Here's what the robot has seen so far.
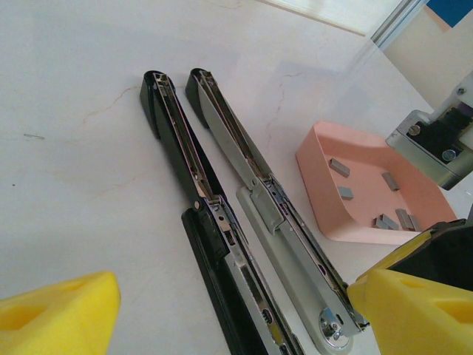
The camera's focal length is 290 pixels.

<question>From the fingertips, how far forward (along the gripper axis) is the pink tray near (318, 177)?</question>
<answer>Approximately 0.192 metres.</answer>
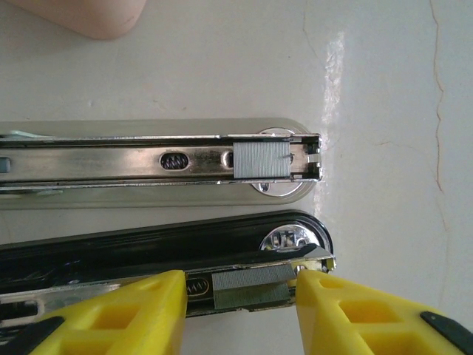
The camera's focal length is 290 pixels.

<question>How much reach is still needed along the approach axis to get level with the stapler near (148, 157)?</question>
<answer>Approximately 0.017 metres.</answer>
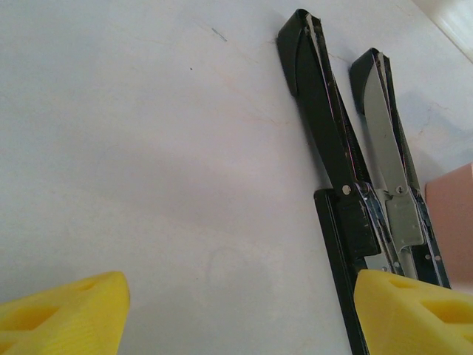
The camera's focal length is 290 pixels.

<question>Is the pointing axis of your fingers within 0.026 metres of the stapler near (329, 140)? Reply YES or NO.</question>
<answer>NO.</answer>
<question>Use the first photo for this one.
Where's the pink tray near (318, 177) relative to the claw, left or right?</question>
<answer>Right.</answer>
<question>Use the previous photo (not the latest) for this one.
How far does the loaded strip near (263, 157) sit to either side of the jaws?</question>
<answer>0.007 metres to the right.</answer>
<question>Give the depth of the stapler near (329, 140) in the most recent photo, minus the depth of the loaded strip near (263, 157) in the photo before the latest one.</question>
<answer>0.097 metres.</answer>
